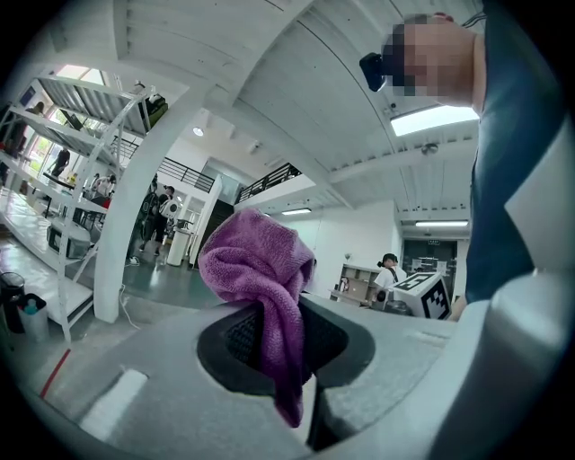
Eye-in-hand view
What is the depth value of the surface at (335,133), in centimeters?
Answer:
160.5
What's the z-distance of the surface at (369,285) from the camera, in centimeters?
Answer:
229.8
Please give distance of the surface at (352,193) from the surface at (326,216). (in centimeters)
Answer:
108.4
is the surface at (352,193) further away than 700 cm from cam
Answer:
No
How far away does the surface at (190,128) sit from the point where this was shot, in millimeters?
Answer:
5210
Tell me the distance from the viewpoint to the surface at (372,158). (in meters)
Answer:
1.797
